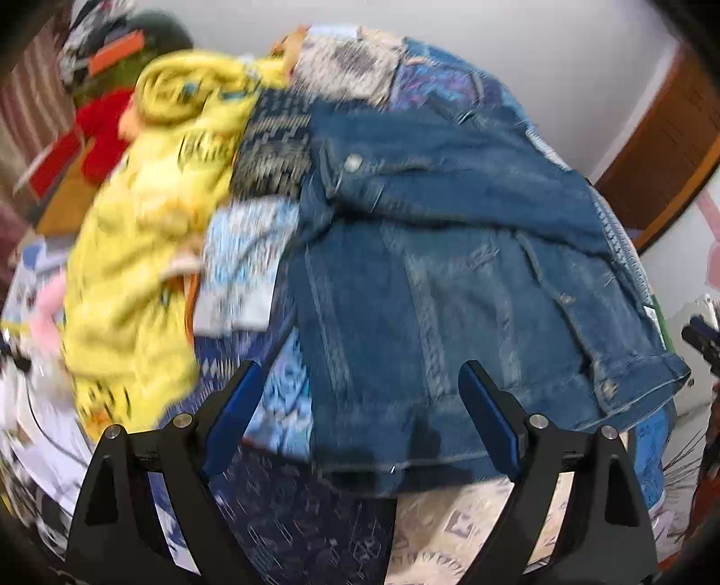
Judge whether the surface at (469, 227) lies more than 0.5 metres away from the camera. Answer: no
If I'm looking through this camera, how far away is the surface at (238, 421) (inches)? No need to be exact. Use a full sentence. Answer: The depth of the surface at (238, 421) is 3 inches.
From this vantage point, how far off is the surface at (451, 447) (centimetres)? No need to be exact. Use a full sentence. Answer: The surface at (451, 447) sits 14 centimetres from the camera.
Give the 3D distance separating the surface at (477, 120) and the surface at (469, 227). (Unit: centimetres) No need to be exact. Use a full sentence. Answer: Taking depth into account, the surface at (477, 120) and the surface at (469, 227) are 21 centimetres apart.
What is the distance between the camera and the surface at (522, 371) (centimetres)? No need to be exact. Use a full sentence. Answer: Looking through the camera, the surface at (522, 371) is about 16 centimetres away.
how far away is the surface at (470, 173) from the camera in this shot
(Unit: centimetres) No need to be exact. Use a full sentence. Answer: The surface at (470, 173) sits 28 centimetres from the camera.
